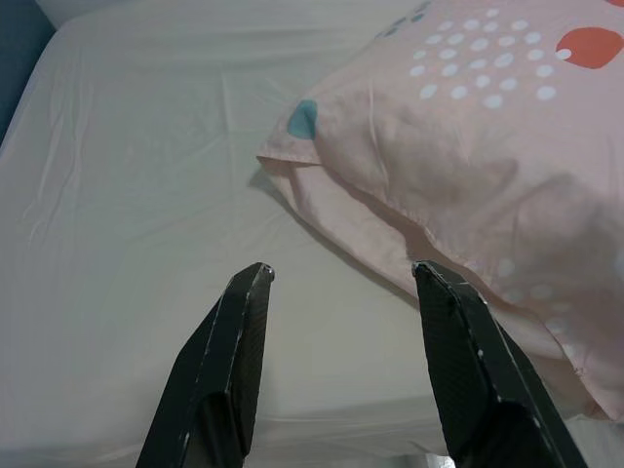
Prompt: distance camera pixel (352, 292)
Answer in centimetres.
Response: 40 centimetres

Prompt: what depth is pixel (467, 34) at
Answer in centimetres.
Response: 35 centimetres

Prompt: how far pixel (398, 257) from pixel (352, 292)
Answer in centimetres.
Response: 6 centimetres

Prompt: Pixel (158, 257) is how far from the camera in centimetres?
Response: 48 centimetres

